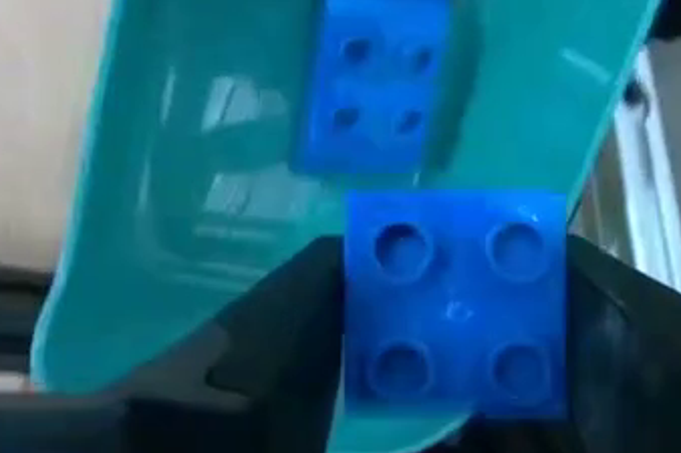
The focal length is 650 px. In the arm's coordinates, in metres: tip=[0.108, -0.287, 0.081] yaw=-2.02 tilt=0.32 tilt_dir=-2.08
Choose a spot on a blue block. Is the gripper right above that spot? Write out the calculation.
Blue block: pixel (456, 307)
Spot straight below the gripper: (454, 268)
Error right in the picture: about -0.008 m
Error up in the picture: about 0.005 m (as if seen from straight overhead; perspective puts the point's pixel below the landing spot)
Picture right, in the arm's axes = (cos(yaw), sin(yaw)) = (cos(-2.02), sin(-2.02)) = (-0.434, -0.901)
Picture up, in the arm's axes = (-sin(yaw), cos(yaw)) = (0.901, -0.434)
Move = error right * picture right + error up * picture up = -0.008 * (-0.434, -0.901) + 0.005 * (0.901, -0.434) = (0.008, 0.005) m
Target = tip + move = (0.108, -0.287) + (0.008, 0.005) = (0.116, -0.282) m
Length of the move = sqrt(0.008^2 + 0.005^2) = 0.009 m
Lined up (within 0.02 m)? 0.009 < 0.02, so yes
